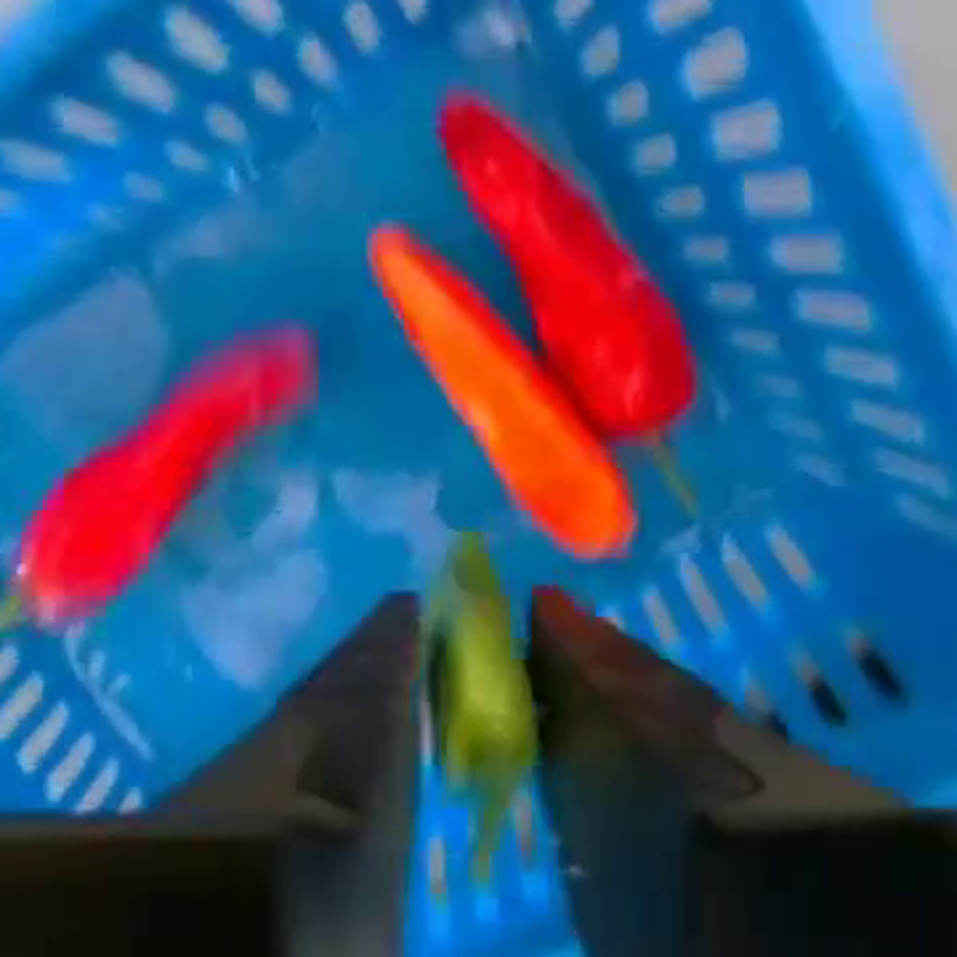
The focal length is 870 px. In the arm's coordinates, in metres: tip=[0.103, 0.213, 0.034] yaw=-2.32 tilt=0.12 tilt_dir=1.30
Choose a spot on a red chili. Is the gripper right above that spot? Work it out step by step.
Red chili: at (112, 506)
Where the gripper would land: (492, 519)
Gap right in the picture ≈ -0.054 m
Gap up in the picture ≈ 0.007 m
Picture right, in the arm's axes = (cos(yaw), sin(yaw)) = (cos(-2.32), sin(-2.32)) = (-0.681, -0.732)
Picture up, in the arm's axes = (-sin(yaw), cos(yaw)) = (0.732, -0.681)
Move = gap right · picture right + gap up · picture up = -0.054 · (-0.681, -0.732) + 0.007 · (0.732, -0.681) = (0.042, 0.035) m
New position = tip + move = (0.103, 0.213) + (0.042, 0.035) = (0.145, 0.248) m
Distance to move = √(0.042² + 0.035²) = 0.055 m
Lined up (within 0.02 m)? 0.055 ≥ 0.02, so no
